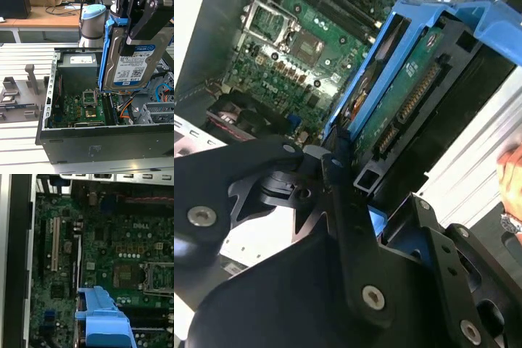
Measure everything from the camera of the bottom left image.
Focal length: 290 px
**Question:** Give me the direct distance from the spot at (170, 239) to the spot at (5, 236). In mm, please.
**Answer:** about 275 mm

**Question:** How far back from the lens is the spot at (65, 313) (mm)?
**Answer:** about 475 mm

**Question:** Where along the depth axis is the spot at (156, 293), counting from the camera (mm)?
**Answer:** about 484 mm

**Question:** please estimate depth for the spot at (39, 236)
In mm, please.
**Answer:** about 468 mm

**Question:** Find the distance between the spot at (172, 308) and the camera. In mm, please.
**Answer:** about 485 mm

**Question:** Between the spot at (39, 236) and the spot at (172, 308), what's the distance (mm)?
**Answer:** about 248 mm

